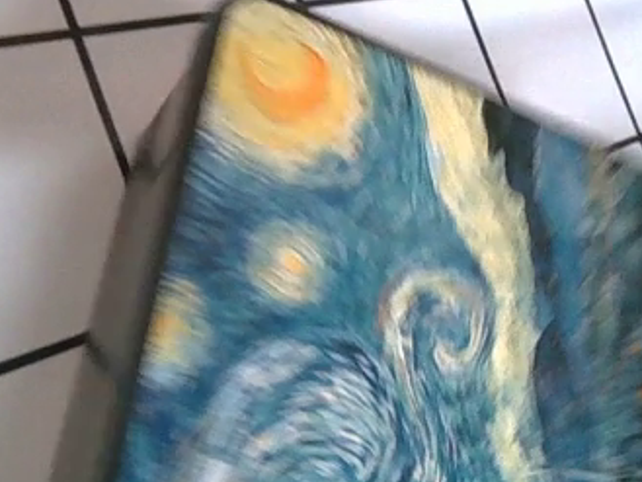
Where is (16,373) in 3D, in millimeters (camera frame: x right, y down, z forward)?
(-91, 40, 227)

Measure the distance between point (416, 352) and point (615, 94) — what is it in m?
0.293

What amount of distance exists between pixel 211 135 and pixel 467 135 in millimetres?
82

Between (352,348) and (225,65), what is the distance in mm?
77

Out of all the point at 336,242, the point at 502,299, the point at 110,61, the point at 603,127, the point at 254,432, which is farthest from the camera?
the point at 603,127

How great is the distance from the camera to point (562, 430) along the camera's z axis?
0.222m

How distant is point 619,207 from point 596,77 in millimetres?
196

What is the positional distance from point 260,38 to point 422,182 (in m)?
0.059

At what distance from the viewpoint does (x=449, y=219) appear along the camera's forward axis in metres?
0.218

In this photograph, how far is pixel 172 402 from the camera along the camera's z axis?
0.163 metres

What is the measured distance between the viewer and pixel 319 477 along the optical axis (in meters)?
0.177

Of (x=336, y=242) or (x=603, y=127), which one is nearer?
(x=336, y=242)

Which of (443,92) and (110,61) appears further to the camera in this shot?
(110,61)

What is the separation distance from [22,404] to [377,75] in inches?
5.59

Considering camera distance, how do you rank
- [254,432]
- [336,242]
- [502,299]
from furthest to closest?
[502,299], [336,242], [254,432]

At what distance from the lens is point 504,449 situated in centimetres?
21.0

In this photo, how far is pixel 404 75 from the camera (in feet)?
0.727

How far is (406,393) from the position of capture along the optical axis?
19.7cm

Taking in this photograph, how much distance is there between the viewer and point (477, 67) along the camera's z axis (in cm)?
37.5

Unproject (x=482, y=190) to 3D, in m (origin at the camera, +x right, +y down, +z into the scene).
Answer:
(0.047, -0.015, 0.227)

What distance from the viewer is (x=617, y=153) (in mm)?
423

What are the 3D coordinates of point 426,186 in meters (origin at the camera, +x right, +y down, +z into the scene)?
(0.029, -0.015, 0.216)

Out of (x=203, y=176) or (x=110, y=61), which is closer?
(x=203, y=176)
